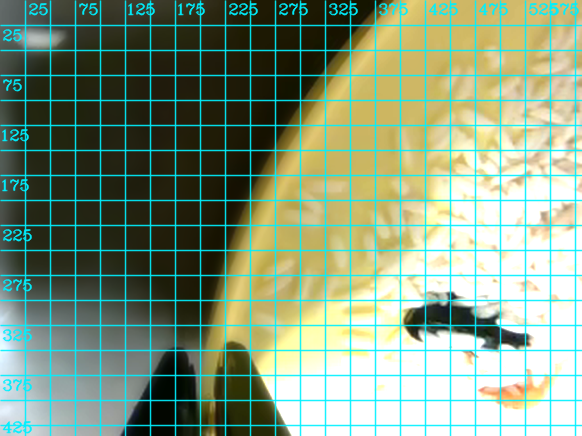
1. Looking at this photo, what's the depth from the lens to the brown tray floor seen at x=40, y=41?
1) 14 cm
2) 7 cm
2)
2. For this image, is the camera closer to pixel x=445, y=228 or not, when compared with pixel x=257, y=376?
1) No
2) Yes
1)
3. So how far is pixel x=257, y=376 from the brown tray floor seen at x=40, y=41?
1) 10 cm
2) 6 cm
2)
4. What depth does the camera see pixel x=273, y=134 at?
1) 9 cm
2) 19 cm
1)
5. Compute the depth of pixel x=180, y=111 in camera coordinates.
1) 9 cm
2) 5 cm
1)
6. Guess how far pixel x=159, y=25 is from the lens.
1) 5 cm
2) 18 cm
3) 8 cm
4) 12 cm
3)
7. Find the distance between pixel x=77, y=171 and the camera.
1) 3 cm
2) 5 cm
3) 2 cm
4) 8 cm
4)
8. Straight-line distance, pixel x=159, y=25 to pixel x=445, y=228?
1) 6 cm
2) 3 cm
1)
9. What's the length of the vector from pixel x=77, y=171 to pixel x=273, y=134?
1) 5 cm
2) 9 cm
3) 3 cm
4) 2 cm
3)
